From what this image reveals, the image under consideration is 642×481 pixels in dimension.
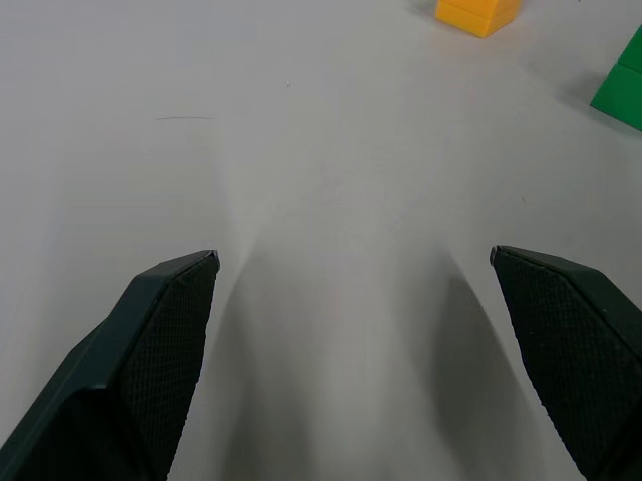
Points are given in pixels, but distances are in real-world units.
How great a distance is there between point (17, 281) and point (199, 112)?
3.44 inches

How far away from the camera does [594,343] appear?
63mm

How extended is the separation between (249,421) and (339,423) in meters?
0.021

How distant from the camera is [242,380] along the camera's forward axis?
0.097 m

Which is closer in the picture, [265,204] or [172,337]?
[172,337]

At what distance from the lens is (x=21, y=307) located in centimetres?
10.9

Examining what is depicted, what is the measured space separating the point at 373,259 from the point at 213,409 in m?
0.059

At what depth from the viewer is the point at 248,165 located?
141 millimetres

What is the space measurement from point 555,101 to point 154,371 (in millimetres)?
178

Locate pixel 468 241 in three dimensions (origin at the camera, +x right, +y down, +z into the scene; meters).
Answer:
(0.044, 0.000, 0.118)

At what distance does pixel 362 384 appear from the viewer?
96mm

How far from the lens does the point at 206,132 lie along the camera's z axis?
0.499ft

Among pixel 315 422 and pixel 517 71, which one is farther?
pixel 517 71

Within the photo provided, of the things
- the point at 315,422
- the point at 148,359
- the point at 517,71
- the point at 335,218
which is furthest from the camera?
the point at 517,71

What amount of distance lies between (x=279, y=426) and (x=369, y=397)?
2.2 cm

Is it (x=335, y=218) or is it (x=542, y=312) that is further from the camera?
(x=335, y=218)

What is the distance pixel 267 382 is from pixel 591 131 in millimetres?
151

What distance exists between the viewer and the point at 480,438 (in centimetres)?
8.9

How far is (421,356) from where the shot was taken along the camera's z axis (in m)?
0.099

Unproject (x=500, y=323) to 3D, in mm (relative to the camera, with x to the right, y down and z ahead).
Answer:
(47, 21, 103)

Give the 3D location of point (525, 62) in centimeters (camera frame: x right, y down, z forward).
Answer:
(9.5, -8.3, 18.2)

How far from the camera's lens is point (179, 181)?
13.8 cm

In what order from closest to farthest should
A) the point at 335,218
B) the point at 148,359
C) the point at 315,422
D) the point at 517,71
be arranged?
the point at 148,359
the point at 315,422
the point at 335,218
the point at 517,71
